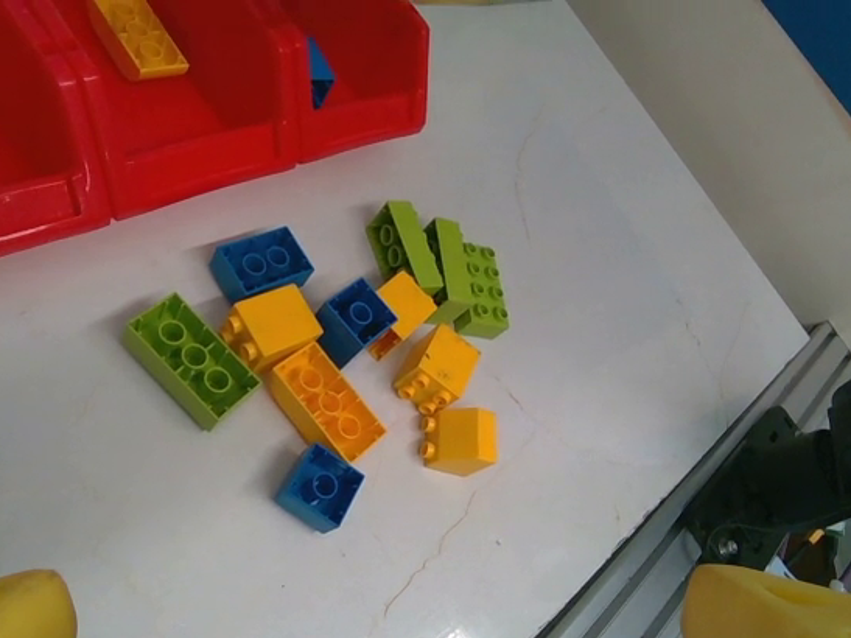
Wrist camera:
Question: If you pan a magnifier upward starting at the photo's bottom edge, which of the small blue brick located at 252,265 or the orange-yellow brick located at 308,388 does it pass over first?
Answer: The orange-yellow brick.

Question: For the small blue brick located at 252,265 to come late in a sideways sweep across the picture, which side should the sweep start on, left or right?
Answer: Right.

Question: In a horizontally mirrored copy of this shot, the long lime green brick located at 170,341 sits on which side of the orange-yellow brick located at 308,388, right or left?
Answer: Right.

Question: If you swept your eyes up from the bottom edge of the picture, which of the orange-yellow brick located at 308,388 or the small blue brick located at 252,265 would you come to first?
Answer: The orange-yellow brick.

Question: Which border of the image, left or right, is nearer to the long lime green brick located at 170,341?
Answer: Left.

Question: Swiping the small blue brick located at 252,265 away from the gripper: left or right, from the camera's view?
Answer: Left.

